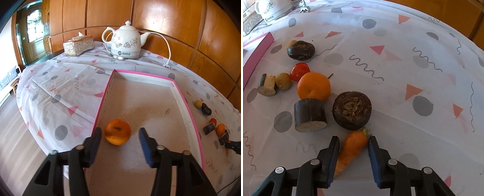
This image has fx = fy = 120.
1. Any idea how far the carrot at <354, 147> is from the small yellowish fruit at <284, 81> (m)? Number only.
0.13
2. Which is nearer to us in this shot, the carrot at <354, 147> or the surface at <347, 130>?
carrot at <354, 147>
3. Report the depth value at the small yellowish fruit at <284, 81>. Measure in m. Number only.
0.14
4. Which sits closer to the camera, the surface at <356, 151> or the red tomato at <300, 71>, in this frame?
surface at <356, 151>
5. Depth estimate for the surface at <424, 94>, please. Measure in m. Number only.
0.15
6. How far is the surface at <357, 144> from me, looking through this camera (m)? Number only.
0.11
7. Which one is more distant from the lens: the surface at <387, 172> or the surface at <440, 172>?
surface at <440, 172>
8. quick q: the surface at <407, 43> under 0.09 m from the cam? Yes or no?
no
